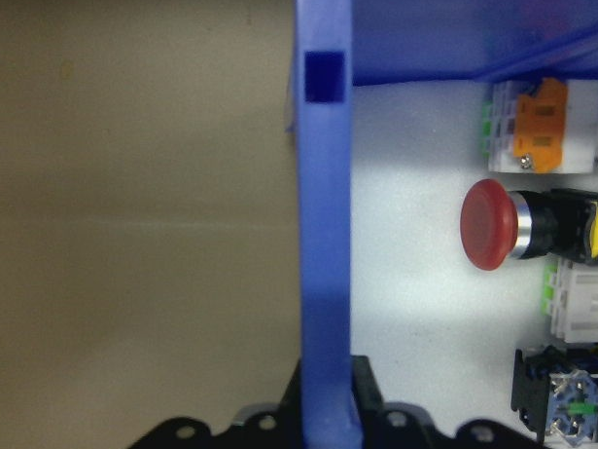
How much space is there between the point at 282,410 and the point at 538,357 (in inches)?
5.91

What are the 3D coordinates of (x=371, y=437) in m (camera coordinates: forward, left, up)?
(0.110, -0.018, -0.052)

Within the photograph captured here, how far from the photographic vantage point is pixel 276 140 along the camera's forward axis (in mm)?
235

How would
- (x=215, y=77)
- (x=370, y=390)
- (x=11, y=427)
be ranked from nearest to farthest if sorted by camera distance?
(x=370, y=390), (x=215, y=77), (x=11, y=427)

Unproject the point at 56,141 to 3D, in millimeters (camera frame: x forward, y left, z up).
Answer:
(238, 128, 44)

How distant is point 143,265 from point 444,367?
0.170 meters

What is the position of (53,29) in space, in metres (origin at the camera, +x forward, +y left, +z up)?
(0.229, 0.126, 0.100)

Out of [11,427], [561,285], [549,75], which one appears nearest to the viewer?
[549,75]

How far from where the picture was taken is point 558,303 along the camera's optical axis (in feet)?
0.668

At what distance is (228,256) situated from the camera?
246 millimetres

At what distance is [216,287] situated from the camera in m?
0.249

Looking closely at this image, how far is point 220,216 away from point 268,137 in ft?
0.163

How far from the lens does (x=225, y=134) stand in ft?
0.771

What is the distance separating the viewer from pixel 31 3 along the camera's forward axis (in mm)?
227

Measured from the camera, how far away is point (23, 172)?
0.241 meters

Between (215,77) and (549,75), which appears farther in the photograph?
(215,77)

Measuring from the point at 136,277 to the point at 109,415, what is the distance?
0.087m

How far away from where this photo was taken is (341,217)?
0.091 metres

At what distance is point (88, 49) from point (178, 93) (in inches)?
2.00

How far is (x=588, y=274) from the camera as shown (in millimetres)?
194

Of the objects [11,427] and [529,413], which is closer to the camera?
[529,413]

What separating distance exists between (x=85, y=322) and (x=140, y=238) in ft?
0.196
